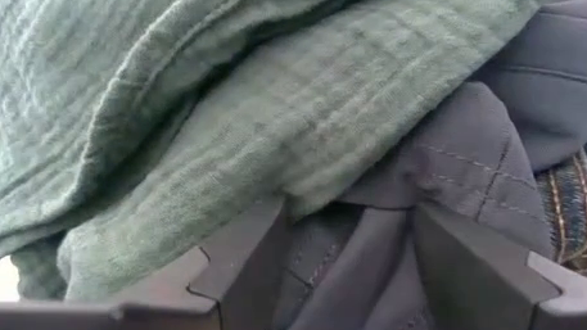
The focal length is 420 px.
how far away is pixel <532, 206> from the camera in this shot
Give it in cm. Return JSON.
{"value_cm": 8.7}

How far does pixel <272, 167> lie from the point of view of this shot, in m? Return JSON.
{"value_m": 0.099}

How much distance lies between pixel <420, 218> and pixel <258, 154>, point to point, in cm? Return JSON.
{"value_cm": 4.0}

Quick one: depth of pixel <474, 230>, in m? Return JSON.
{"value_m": 0.080}

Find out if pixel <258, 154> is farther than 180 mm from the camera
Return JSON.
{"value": false}

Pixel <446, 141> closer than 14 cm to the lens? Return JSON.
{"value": true}

